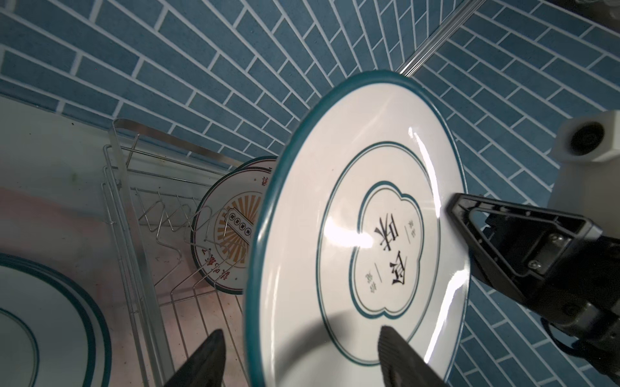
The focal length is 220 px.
the white plate at 229,207 left/right of gripper	left
the white plate at 229,207 forward offset from the fingertips along the tool axis	259 millimeters
